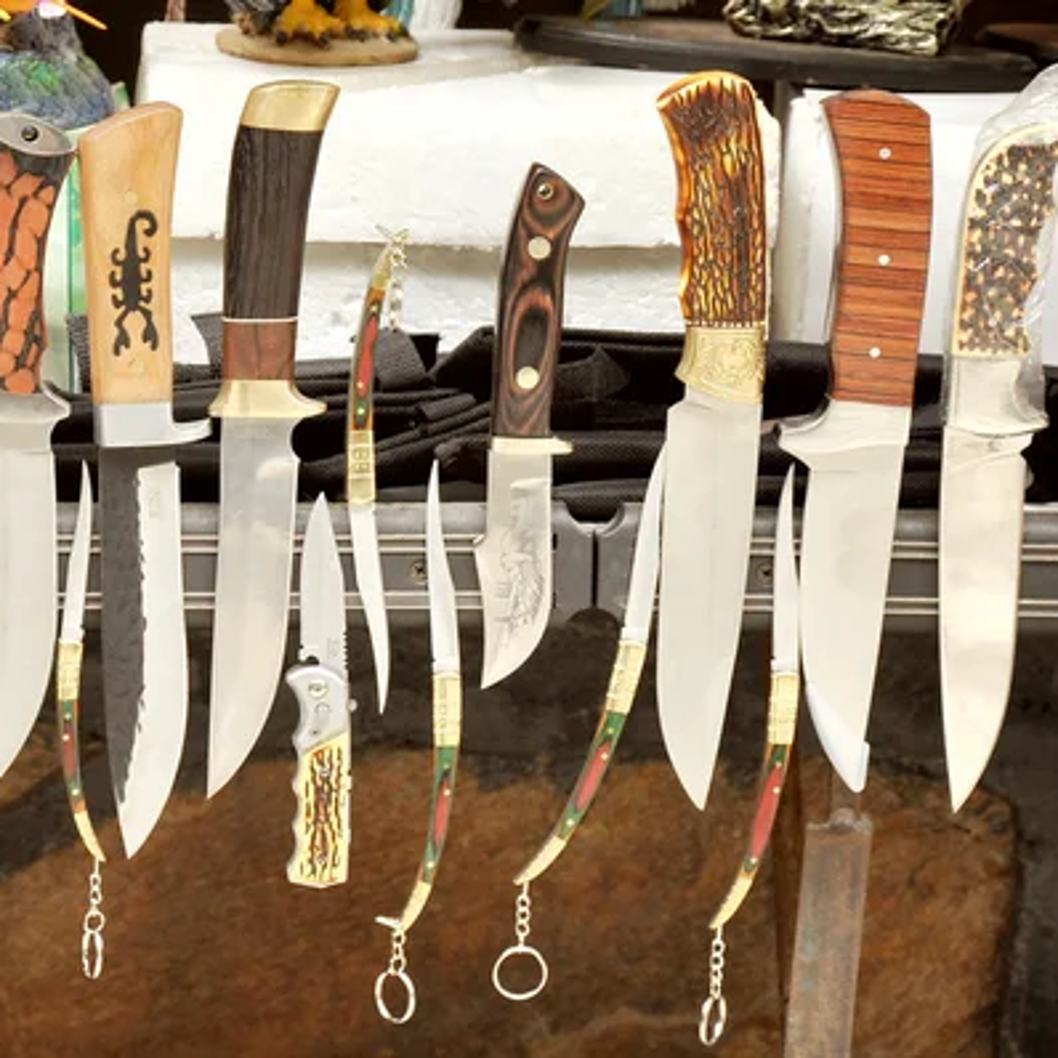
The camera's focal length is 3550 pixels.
The photo places the steel blade at column 9, row 572 at a depth of 1.38m.
The dark wood handle at column 881, row 245 is at a depth of 1.37m.
Of the knife at column 134, row 455 and the spot at pixel column 628, row 301, the more remote from the camera is the spot at pixel column 628, row 301.
Straight-line distance, the dark wood handle at column 881, row 245 to the knife at column 134, row 455: 0.30m.
The spot at pixel column 878, row 466 has a depth from the camera of 1.38m.
Looking through the camera, the spot at pixel column 532, row 219 is about 1.36m away.
